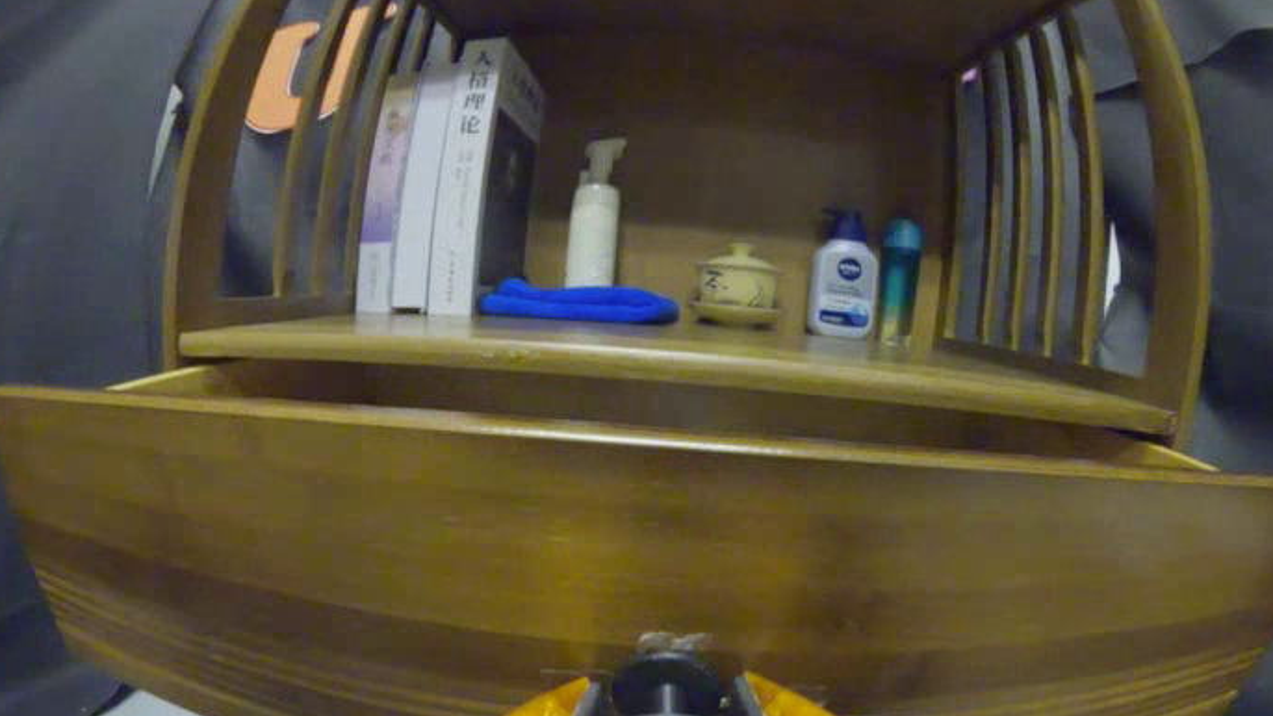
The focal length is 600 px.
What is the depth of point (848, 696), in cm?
14.3
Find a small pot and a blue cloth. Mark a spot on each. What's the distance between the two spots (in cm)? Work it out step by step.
Small pot: pixel (737, 275), depth ≈ 48.1 cm
Blue cloth: pixel (531, 303), depth ≈ 42.1 cm
Gap in the image plane ≈ 16.4 cm
Depth gap = 48.1 - 42.1 = 6.0 cm
Straight-line distance = √(gap in the image plane² + depth gap²) = √(16.4² + 6.0²) = 17.5 cm
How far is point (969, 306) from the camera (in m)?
0.500
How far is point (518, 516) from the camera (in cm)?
13.1
